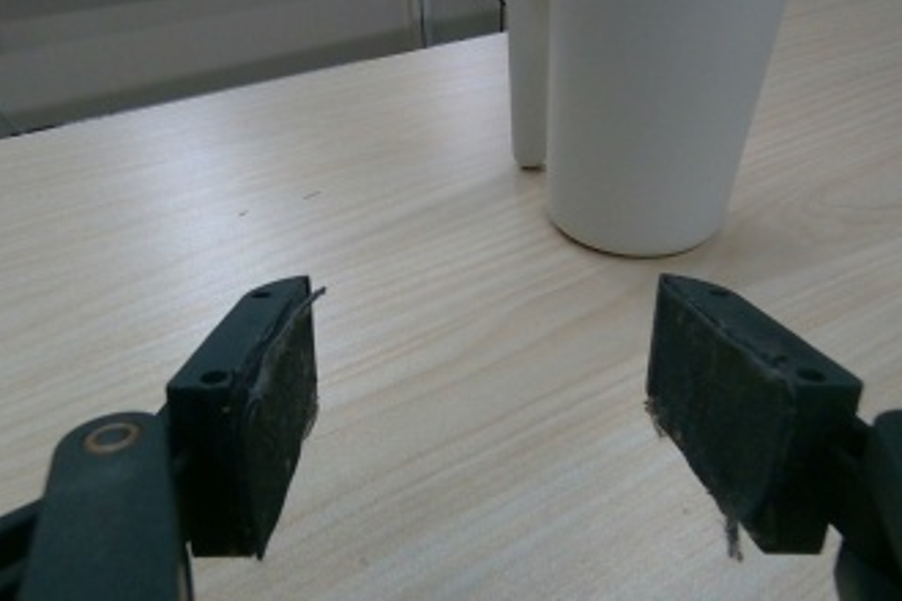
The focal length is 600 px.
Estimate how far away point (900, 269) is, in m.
0.205
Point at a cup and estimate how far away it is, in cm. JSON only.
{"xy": [660, 42], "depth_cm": 17.1}
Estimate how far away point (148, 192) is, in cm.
29.7
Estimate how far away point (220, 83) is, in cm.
150.7
